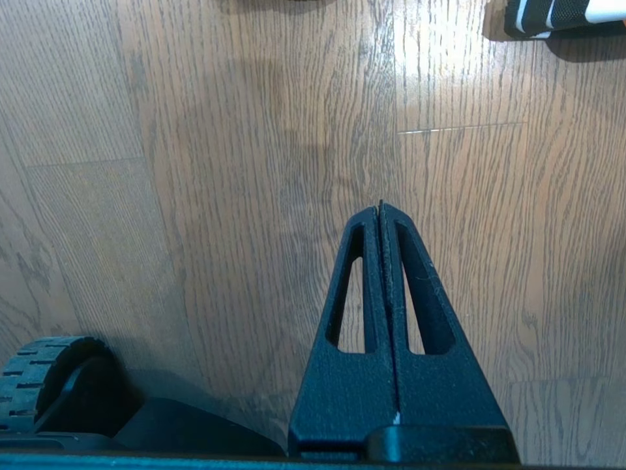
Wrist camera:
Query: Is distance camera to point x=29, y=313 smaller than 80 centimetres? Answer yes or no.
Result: yes
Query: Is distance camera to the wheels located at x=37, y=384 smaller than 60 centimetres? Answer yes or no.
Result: yes
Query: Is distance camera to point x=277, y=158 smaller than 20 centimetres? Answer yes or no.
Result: no
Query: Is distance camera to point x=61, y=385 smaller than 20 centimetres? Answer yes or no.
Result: no
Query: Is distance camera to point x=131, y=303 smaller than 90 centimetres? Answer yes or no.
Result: yes
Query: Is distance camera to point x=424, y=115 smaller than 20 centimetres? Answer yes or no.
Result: no
